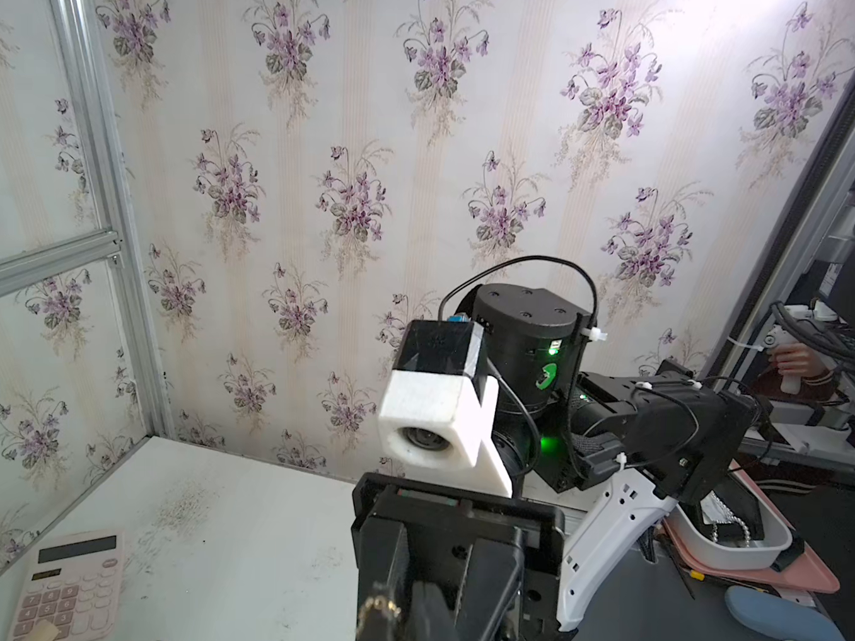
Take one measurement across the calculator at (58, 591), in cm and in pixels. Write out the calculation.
True size ≈ 12.9 cm
Endpoints: (22, 587), (117, 600)
Size in the image = sqrt((117 - 22)^2 + (600 - 587)^2) = 96 px
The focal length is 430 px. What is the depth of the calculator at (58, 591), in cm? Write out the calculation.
Distance from the camera = focal length * true size / size in the image = 430 * 12.9 / 96 = 57.8 cm
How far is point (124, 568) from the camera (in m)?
0.65
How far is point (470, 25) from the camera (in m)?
0.55
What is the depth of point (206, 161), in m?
0.69
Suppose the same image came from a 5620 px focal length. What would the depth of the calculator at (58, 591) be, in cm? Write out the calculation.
Distance from the camera = focal length * true size / size in the image = 5620 * 12.9 / 96 = 755.2 cm
